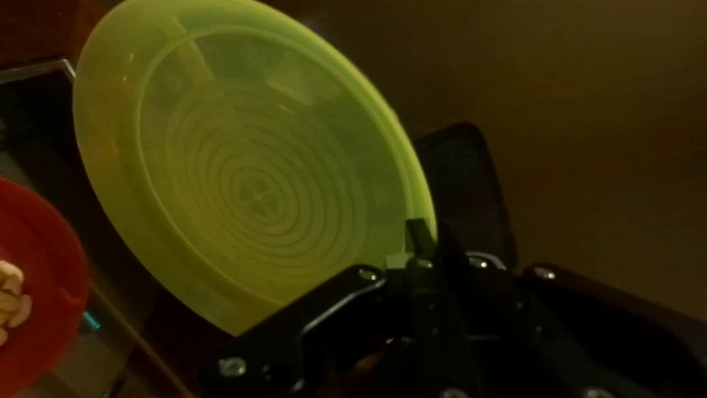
depth reading for the spot at [471, 365] (cm)	7.7
measured depth of the spot at [3, 282] (cm)	23.7
the spot at [439, 326] → the spot at [1, 127] length (cm)	34.0
distance from the spot at [46, 190] to the spot at [125, 70] (cm)	19.6
